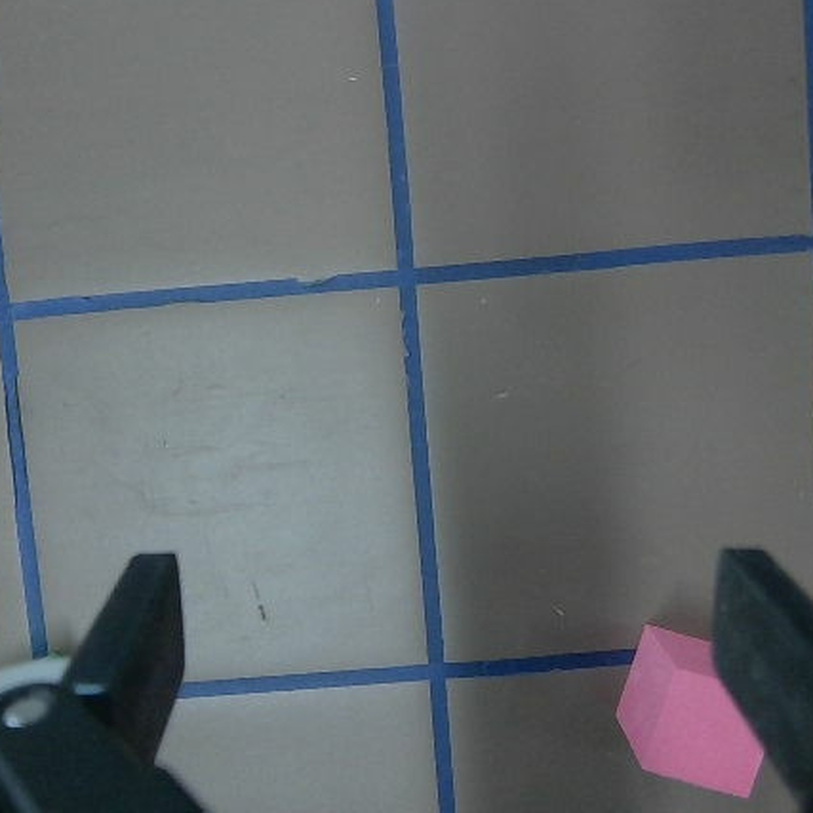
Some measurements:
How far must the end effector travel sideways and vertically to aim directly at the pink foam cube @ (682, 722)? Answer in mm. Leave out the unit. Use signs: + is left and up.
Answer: [-142, -219]
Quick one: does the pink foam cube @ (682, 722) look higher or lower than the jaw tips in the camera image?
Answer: lower
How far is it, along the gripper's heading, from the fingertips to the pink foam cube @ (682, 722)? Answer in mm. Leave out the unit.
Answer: 279
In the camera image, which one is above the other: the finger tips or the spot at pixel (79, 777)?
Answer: the finger tips
